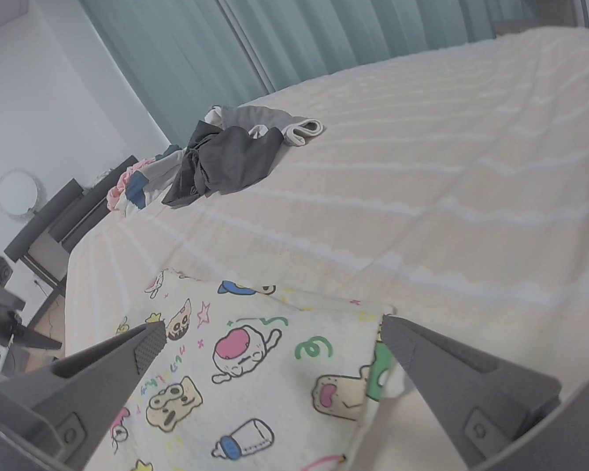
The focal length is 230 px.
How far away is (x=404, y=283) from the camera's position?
181 mm

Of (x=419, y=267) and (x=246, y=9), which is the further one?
(x=246, y=9)

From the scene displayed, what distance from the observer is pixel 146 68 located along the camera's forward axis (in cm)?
155.1

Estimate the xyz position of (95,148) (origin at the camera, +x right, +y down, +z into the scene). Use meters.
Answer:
(-2.057, -0.864, 1.726)

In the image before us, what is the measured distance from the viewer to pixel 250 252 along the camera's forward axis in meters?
0.294

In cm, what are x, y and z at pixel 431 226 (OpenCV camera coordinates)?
(13.1, -0.6, 20.2)

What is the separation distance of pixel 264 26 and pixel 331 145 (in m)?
1.270

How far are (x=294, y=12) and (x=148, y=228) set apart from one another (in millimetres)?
1346

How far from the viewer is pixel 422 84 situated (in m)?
0.454

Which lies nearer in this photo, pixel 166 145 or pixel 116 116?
pixel 116 116

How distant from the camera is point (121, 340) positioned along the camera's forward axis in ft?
0.209

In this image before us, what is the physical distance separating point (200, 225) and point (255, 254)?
182 millimetres

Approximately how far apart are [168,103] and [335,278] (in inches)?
96.62

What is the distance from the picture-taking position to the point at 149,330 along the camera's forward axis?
78 millimetres

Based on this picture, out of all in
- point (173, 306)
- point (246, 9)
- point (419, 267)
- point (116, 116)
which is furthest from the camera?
point (116, 116)

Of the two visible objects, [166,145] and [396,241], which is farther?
[166,145]

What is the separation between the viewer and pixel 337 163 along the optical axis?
0.359m

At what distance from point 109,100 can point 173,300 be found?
8.874 ft

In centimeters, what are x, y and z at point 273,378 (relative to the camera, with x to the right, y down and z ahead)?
(-1.1, 8.8, 12.9)

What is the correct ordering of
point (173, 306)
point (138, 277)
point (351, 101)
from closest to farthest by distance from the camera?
point (173, 306) < point (138, 277) < point (351, 101)

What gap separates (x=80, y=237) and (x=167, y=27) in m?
2.051

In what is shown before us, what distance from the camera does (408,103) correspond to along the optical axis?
1.337 ft

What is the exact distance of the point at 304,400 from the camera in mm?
119
